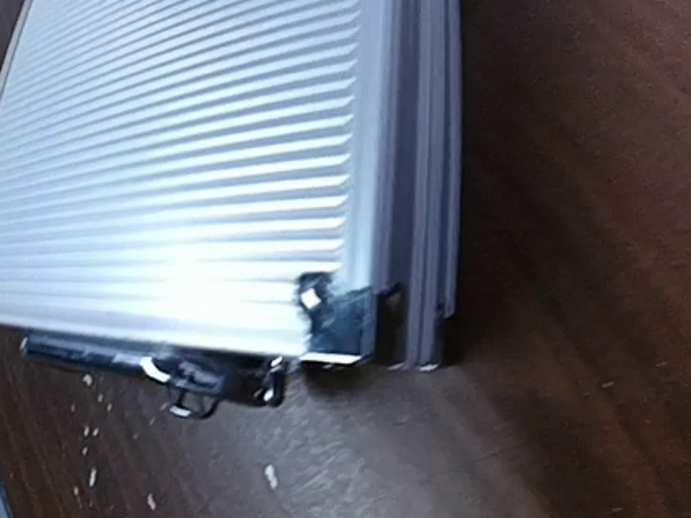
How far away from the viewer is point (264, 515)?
182 mm

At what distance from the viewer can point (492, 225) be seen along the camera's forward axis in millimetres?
167

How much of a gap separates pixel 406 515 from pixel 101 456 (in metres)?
0.146

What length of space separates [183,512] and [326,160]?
0.156m

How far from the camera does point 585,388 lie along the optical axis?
0.144 m

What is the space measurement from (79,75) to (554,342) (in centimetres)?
18.6

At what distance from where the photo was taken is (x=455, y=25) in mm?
180

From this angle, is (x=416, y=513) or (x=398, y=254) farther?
(x=416, y=513)

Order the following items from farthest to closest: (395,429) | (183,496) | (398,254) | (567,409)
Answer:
(183,496) > (395,429) > (567,409) > (398,254)

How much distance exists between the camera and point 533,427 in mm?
149

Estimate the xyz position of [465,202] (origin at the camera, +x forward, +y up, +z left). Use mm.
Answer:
(172, 18, -38)

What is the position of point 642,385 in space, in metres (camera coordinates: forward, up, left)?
(0.137, -0.034, -0.084)

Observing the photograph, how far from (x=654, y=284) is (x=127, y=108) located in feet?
0.548

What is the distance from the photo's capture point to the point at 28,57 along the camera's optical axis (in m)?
0.209

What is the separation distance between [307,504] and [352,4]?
0.509 ft

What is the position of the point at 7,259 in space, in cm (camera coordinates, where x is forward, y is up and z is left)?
(18.0, 0.1, 12.6)

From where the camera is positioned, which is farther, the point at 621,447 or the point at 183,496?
the point at 183,496

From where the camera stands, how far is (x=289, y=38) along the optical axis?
137mm

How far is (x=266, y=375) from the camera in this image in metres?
0.156

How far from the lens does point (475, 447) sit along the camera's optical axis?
155 mm

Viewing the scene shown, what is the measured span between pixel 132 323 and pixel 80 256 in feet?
0.112

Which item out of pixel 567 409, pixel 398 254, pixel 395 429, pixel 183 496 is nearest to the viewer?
pixel 398 254
